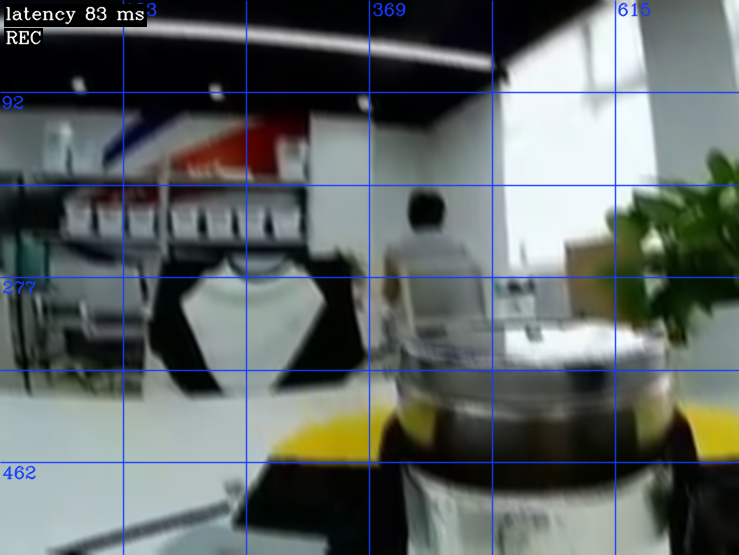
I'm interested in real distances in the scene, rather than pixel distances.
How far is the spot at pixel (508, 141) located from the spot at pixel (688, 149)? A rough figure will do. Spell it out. six feet
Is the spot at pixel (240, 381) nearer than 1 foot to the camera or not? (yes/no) no
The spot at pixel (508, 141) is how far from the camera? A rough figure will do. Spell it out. fourteen feet
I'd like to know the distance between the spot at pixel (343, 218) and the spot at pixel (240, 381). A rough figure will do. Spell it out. fourteen feet
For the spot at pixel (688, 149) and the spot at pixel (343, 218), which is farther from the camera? the spot at pixel (343, 218)
